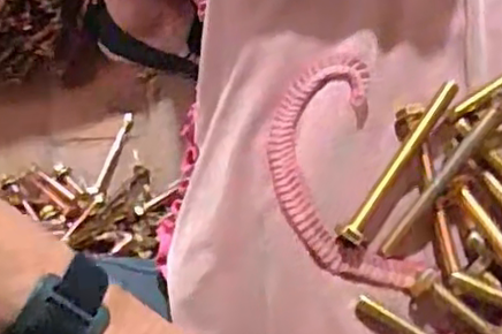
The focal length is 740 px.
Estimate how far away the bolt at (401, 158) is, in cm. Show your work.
Edges: (455, 83), (345, 246)
True size ~ 10.6 cm
Size in the image = sqrt((455 - 345)**2 + (246 - 83)**2) = 197 px
Depth = focal length * true size / size in the image = 740 * 10.6 / 197 = 39.8 cm
